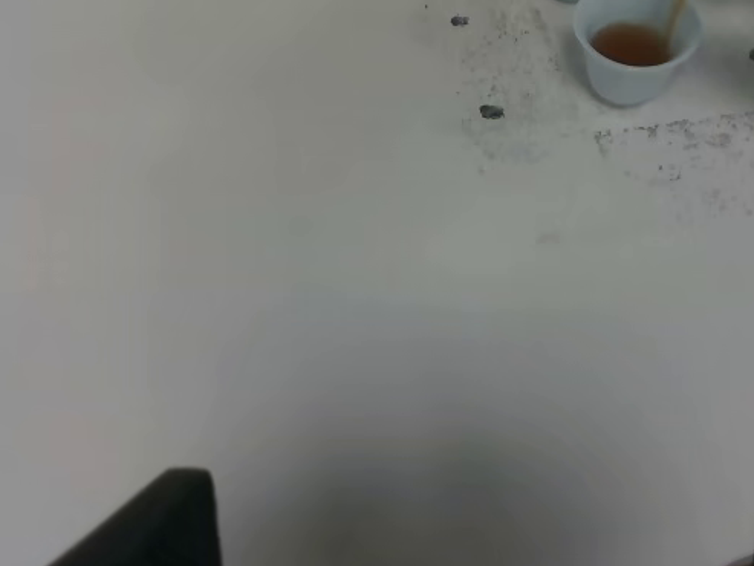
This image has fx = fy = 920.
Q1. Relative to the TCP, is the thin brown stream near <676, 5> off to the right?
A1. yes

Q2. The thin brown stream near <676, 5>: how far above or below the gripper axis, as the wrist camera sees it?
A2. up 22 mm

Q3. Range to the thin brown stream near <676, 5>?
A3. 422 mm

